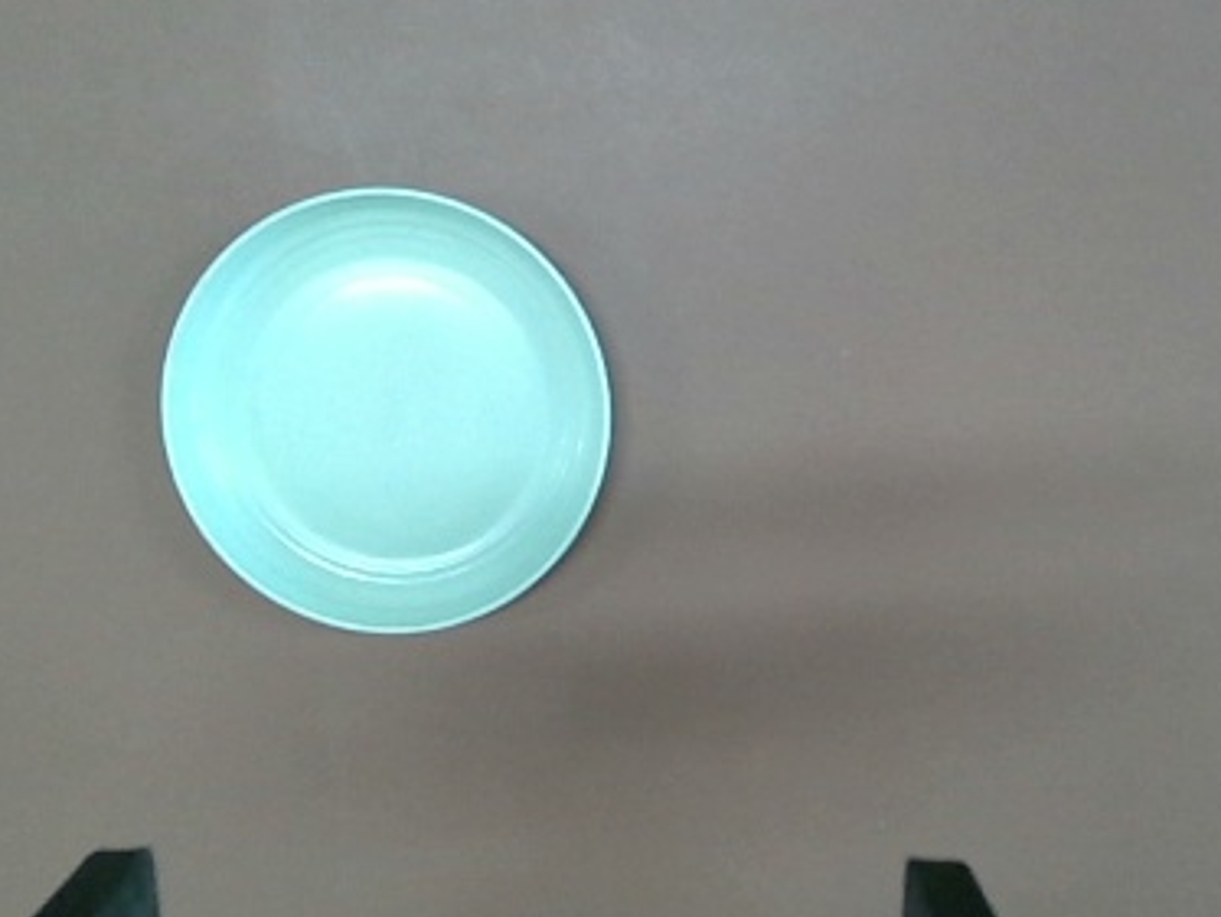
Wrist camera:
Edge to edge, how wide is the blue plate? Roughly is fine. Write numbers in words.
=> twenty centimetres
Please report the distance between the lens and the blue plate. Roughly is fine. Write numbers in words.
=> fifty-seven centimetres
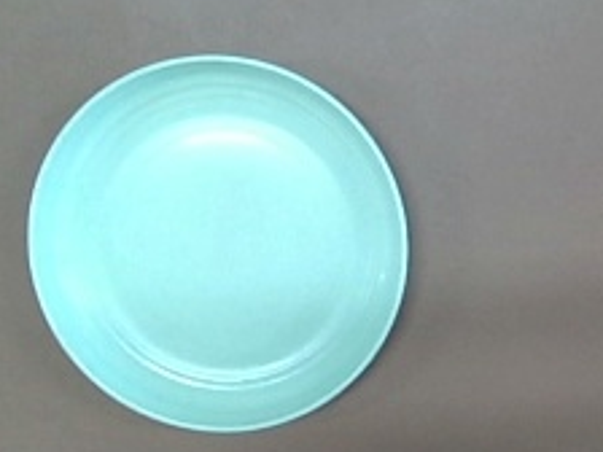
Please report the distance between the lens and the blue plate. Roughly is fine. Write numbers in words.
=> fifty-six centimetres
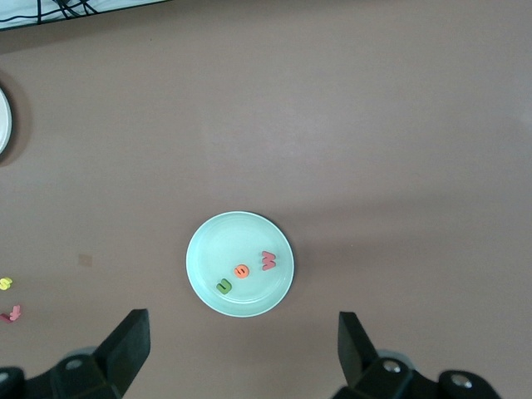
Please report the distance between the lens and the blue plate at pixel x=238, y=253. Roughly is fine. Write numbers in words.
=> sixty centimetres
